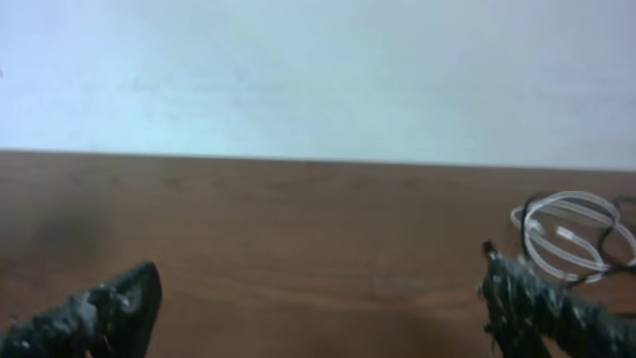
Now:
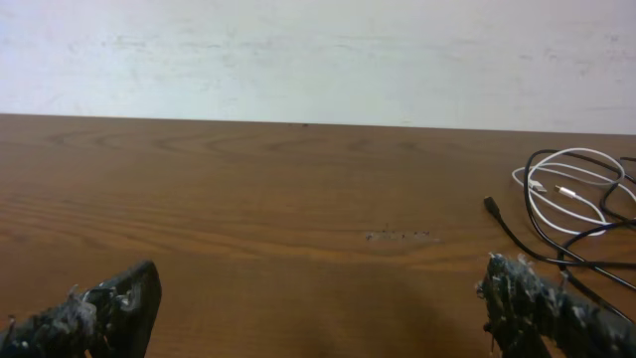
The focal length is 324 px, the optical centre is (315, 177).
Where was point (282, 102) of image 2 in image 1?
[288, 141]
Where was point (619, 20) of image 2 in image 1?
[607, 68]
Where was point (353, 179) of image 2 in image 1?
[356, 220]
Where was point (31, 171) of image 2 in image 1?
[48, 211]
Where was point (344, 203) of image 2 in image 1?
[348, 246]
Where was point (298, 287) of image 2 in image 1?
[304, 336]
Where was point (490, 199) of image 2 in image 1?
[489, 242]
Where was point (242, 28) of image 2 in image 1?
[251, 73]
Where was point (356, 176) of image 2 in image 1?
[359, 217]
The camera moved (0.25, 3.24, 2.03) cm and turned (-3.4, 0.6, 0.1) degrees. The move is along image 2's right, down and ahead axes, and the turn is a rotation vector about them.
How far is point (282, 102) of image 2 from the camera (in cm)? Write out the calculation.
Match in image 1: (288, 141)
Lens distortion: small
Without the rotation = (288, 141) rotated by (3.4, -0.6, -0.1) degrees = (284, 121)
Parallax in y = 121 − 102 = 19 px
Pixels from centre = 121 − 177 = -56 px
Depth = (focal length × move down − pixels from centre × move ahead) ÷ parallax = (324 × 3.24 − (-56) × 2.03) ÷ 19 = (1049.76 − (-113.68)) ÷ 19 = 1163.44 ÷ 19 = 61.2 cm
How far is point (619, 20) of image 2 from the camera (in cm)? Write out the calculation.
Match in image 1: (607, 68)
Lens distortion: small
Without the rotation = (607, 68) rotated by (3.4, -0.6, -0.1) degrees = (607, 47)
Parallax in y = 47 − 20 = 27 px
Pixels from centre = 47 − 177 = -130 px
Depth = (focal length × move down − pixels from centre × move ahead) ÷ parallax = (324 × 3.24 − (-130) × 2.03) ÷ 27 = (1049.76 − (-263.9)) ÷ 27 = 1313.66 ÷ 27 = 48.7 cm
